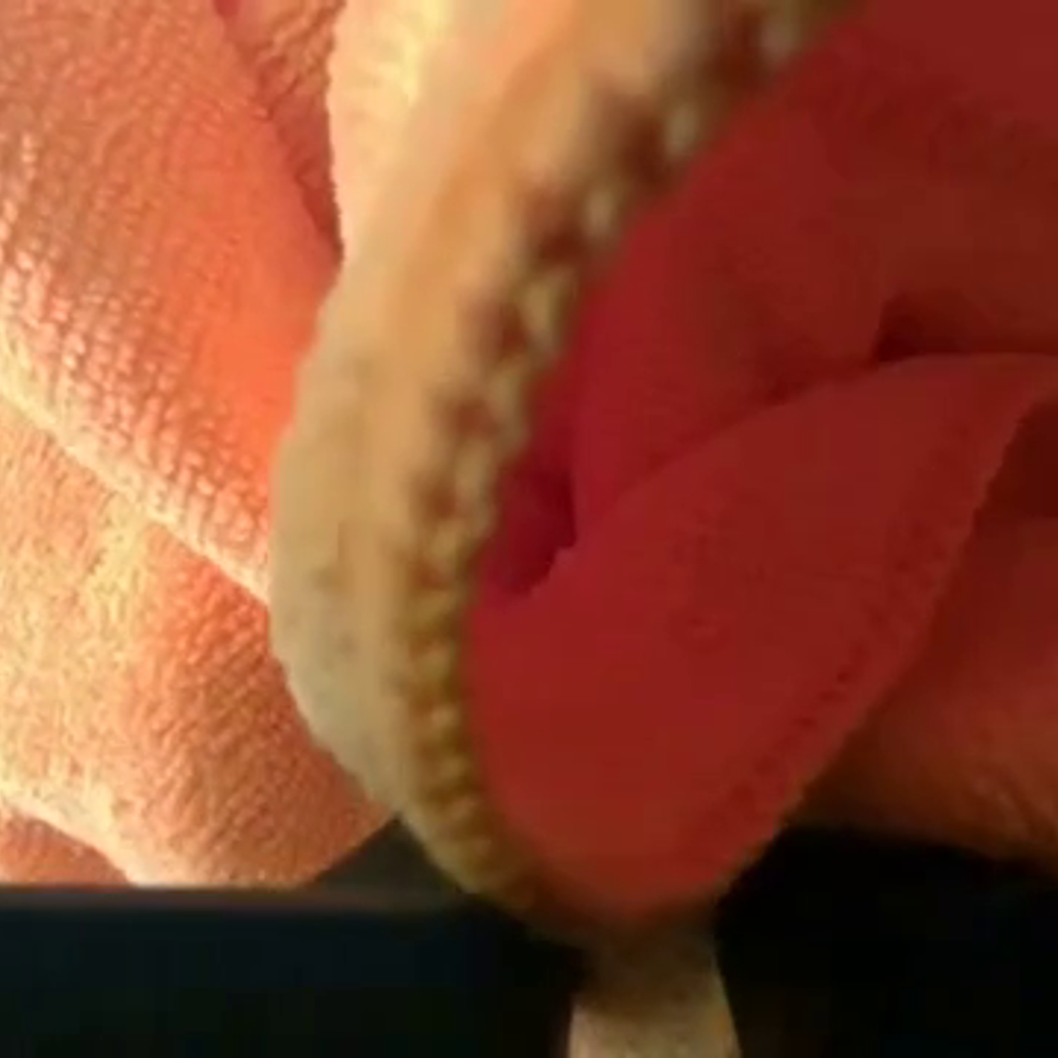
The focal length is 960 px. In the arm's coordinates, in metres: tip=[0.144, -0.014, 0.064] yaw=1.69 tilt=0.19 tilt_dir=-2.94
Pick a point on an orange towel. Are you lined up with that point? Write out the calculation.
Orange towel: at (844, 530)
Where the gripper would land: (644, 703)
Error right in the image ≈ 0.014 m
Error up in the image ≈ 0.025 m
Image right, in the arm's axes = (cos(yaw), sin(yaw)) = (cos(1.69), sin(1.69)) = (-0.119, 0.993)
Image up, in the arm's axes = (-sin(yaw), cos(yaw)) = (-0.993, -0.119)
Move = error right · image right + error up · image up = 0.014 · (-0.119, 0.993) + 0.025 · (-0.993, -0.119) = (-0.026, 0.011) m
Target = tip + move = (0.144, -0.014) + (-0.026, 0.011) = (0.118, -0.003) m
Length of the move = √((-0.026)² + 0.011²) = 0.028 m
Lined up (within 0.02 m)? 0.028 ≥ 0.02, so no
